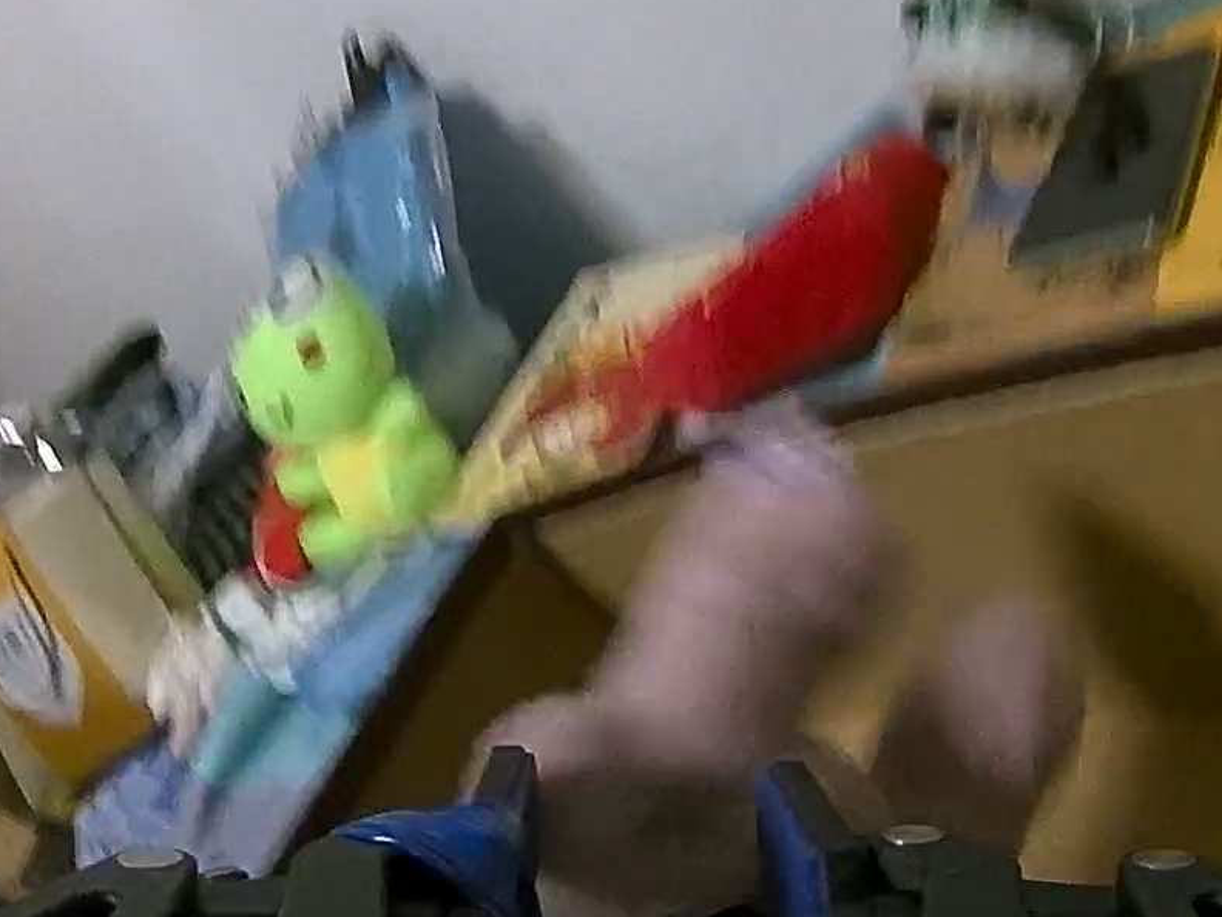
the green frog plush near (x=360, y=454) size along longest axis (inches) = 6.1
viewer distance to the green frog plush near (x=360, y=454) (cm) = 65.1
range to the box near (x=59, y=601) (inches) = 27.3
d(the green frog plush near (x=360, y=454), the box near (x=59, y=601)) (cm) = 24.9
